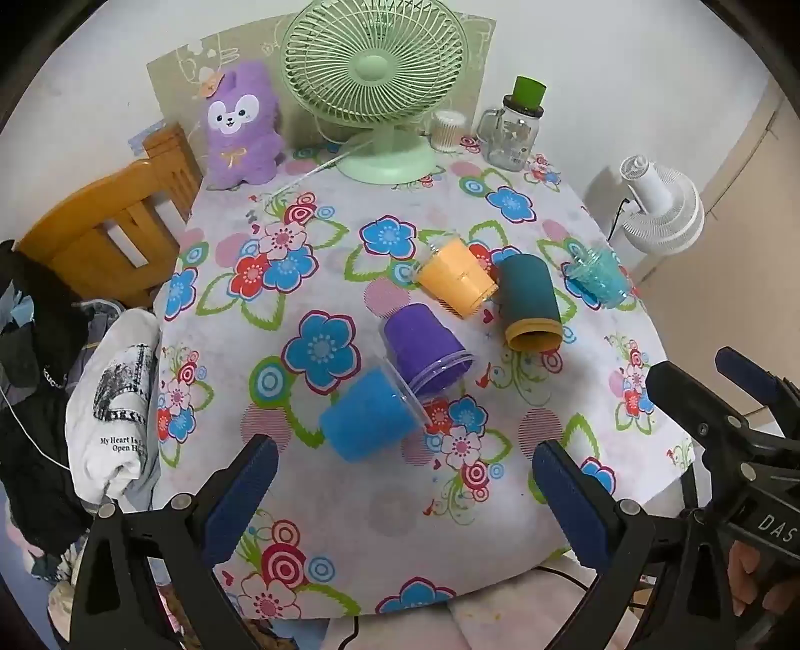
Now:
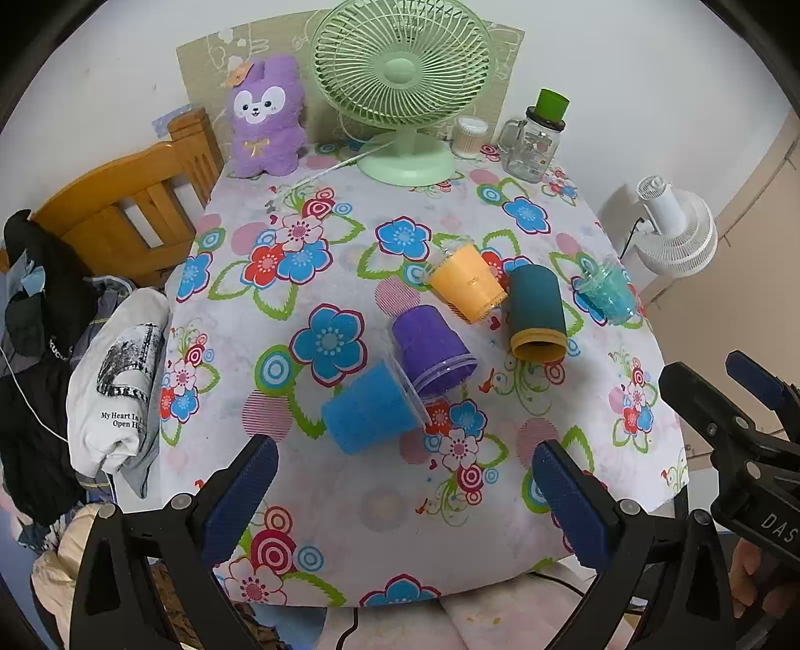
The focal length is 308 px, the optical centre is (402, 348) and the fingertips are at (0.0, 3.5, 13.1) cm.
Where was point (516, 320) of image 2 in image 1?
[509, 311]
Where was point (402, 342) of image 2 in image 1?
[395, 343]
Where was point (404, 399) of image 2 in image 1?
[402, 402]
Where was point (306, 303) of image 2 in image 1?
[294, 311]
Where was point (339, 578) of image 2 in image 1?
[353, 586]
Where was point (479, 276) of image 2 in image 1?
[468, 270]
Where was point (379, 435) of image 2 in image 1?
[379, 440]
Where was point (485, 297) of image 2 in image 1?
[475, 290]
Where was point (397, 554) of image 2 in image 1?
[409, 558]
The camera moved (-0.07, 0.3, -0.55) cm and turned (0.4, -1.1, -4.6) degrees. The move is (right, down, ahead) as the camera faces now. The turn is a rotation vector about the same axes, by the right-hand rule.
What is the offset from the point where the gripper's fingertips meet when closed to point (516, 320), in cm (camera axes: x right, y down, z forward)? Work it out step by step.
Same point in image 1: (509, 311)
Lens distortion: small
Corrected for the turn = (509, 311) rotated by (-0.4, 1.1, 4.6) degrees = (518, 322)
Parallax in x = 518 − 516 = 2 px, too small to triangulate
Depth ≈ 32.1 cm
Right of the camera ≈ 12.4 cm
Down from the camera ≈ -3.1 cm
From the fingertips = (right, down, depth) − fingertips = (12.4, -3.1, 32.1) − (0.0, 3.5, 13.1) = (12.4, -6.6, 19.0) cm
If I closed now, would that point be between the fingertips? no
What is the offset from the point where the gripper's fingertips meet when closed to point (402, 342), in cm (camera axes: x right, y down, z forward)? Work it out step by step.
Same point in image 1: (395, 343)
Lens distortion: small
Corrected for the turn = (395, 343) rotated by (-0.4, 1.1, 4.6) degrees = (401, 345)
Parallax in y = 345 − 342 = 3 px, too small to triangulate
Depth ≈ 29.4 cm
Right of the camera = (x − centre x) × depth ÷ focal length = (402 − 402) × 29.4 ÷ 308 = 0.0 cm
Down from the camera = (y − centre y) × depth ÷ focal length = (342 − 348) × 29.4 ÷ 308 = -0.6 cm
From the fingertips = (right, down, depth) − fingertips = (0.0, -0.6, 29.4) − (0.0, 3.5, 13.1) = (0.0, -4.1, 16.3) cm
If I closed now, would that point be between the fingertips? no
